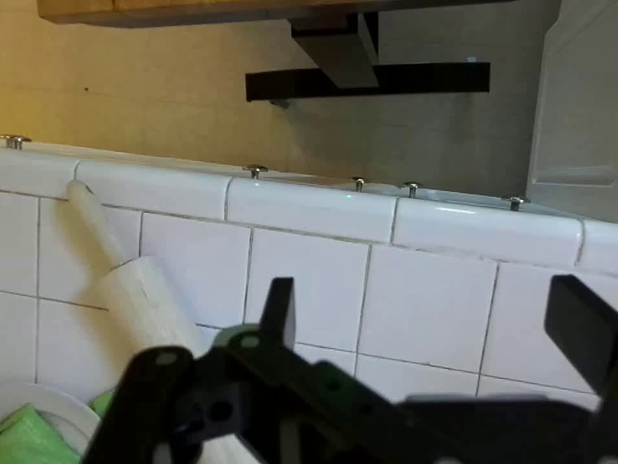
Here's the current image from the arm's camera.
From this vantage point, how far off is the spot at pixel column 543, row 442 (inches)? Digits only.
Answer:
3.3
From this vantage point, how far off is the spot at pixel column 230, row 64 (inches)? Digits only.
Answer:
55.7
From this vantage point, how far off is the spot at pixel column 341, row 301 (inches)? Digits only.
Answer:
17.0
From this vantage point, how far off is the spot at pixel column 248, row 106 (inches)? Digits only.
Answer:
55.9
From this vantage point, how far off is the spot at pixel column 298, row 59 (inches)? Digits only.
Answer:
53.7
